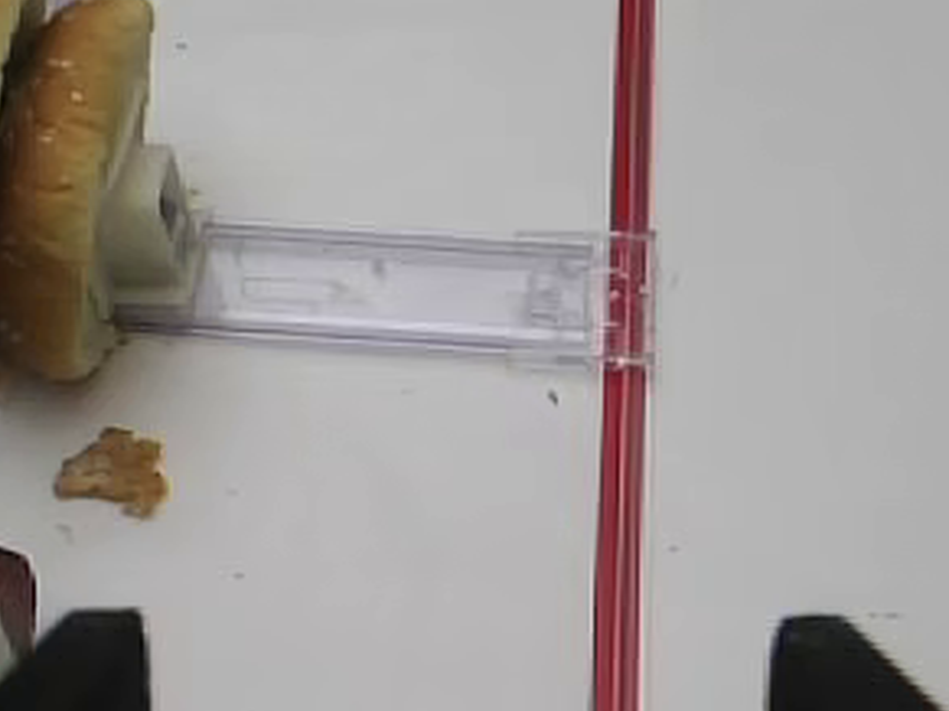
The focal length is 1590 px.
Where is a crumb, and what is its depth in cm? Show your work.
Position in the image: (112, 464)
Edge pixels: (66, 457), (170, 483)
Size in pixels = √((170 - 66)² + (483 - 457)²) = 107 px
True size ≈ 2.6 cm
Depth = focal length × true size / size in pixels = 1590 × 2.6 / 107 = 38.6 cm
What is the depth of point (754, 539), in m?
0.362
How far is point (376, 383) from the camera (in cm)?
38.7
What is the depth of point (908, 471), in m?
0.372
